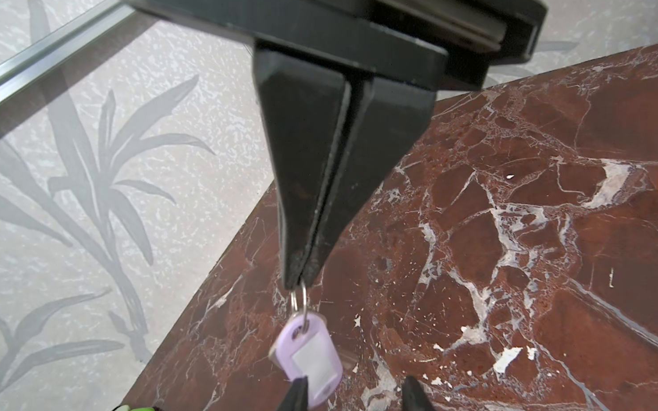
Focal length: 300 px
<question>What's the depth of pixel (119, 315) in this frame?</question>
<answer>546 mm</answer>
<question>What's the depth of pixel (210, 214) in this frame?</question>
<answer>660 mm</answer>
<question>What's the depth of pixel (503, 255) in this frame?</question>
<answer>287 mm</answer>
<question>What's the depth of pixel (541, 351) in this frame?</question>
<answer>218 mm</answer>
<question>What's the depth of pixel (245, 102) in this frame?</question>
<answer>725 mm</answer>
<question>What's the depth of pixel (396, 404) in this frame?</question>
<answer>258 mm</answer>
